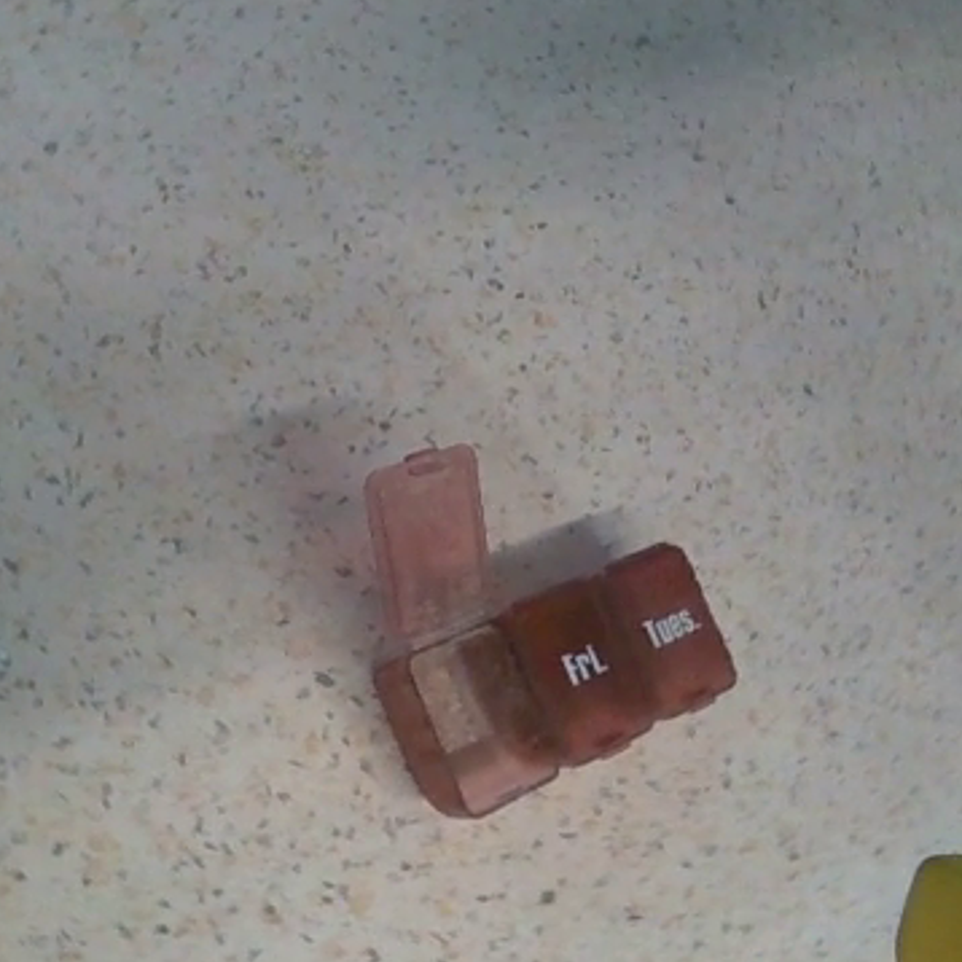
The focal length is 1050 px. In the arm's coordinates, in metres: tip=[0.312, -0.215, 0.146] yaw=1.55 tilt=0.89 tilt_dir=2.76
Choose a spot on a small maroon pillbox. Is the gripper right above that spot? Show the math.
Small maroon pillbox: at (554, 678)
Spot straight below the gripper: (110, 900)
Gap right in the image ≈ 0.090 m
Gap up in the image ≈ 0.049 m
Image right, in the arm's axes = (cos(yaw), sin(yaw)) = (cos(1.55), sin(1.55)) = (0.021, 1.000)
Image up, in the arm's axes = (-sin(yaw), cos(yaw)) = (-1.000, 0.021)
Move = gap right × image right + gap up × image up = 0.090 × (0.021, 1.000) + 0.049 × (-1.000, 0.021) = (-0.047, 0.091) m
Goal = tip + move = (0.312, -0.215) + (-0.047, 0.091) = (0.265, -0.124) m
Distance to move = √((-0.047)² + 0.091²) = 0.102 m
Lined up (within 0.02 m)? 0.102 ≥ 0.02, so no
